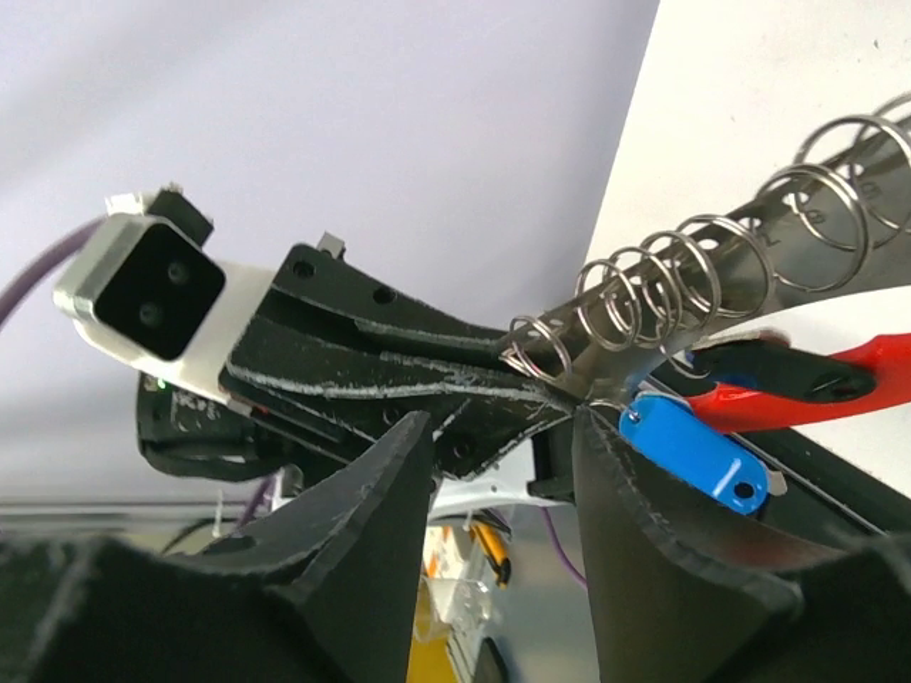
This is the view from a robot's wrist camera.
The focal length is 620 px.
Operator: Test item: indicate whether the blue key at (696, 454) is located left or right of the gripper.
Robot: Right.
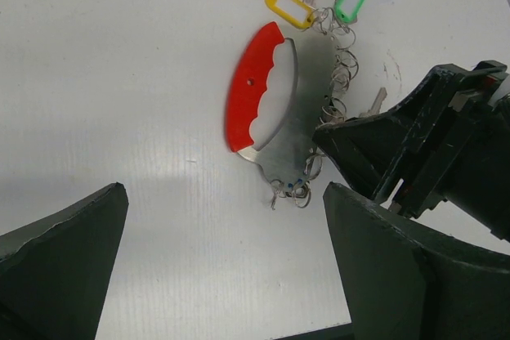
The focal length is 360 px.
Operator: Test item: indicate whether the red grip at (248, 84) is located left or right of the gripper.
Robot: Right.
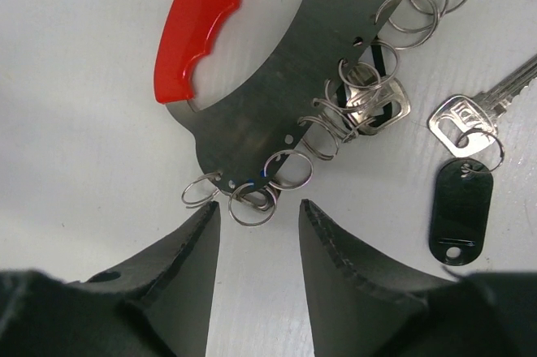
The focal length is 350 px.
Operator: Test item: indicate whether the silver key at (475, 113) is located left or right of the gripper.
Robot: Right.
